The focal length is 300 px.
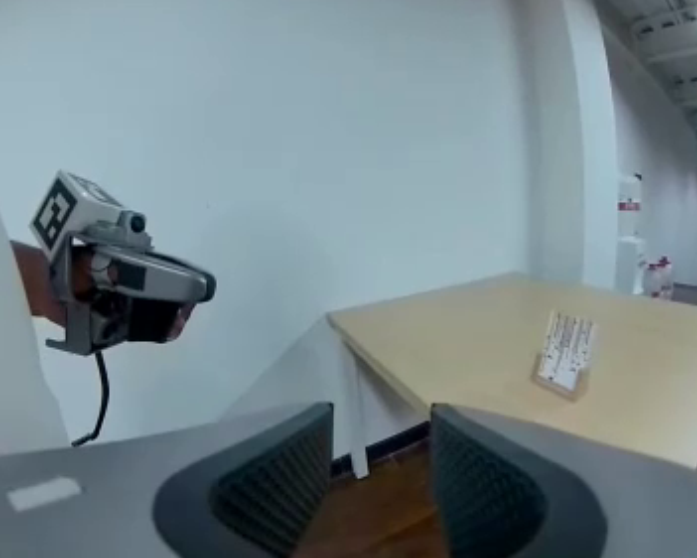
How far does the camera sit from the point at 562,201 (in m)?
1.325

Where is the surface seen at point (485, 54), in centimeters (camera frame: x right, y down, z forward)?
(64.9, -109.4, 114.4)

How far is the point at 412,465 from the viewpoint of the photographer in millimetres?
1259

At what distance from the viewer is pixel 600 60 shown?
1166mm

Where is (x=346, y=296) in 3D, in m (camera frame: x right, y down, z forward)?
(-0.008, 0.067, 1.113)

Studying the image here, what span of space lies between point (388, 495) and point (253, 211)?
1244 mm

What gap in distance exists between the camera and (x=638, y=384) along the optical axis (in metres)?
0.401

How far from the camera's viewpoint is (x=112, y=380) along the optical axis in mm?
887

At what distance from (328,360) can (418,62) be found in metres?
1.256

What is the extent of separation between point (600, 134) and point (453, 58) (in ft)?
3.119

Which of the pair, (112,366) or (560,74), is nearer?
(112,366)

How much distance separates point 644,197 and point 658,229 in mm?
571

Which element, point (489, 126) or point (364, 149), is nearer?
point (364, 149)

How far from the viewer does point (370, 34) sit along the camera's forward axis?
953mm

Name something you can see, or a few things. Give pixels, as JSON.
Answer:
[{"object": "card holder", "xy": [564, 346]}]

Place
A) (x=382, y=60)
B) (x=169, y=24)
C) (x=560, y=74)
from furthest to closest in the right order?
1. (x=560, y=74)
2. (x=382, y=60)
3. (x=169, y=24)

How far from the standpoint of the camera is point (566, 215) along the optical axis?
4.312ft

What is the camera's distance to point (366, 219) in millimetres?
1083
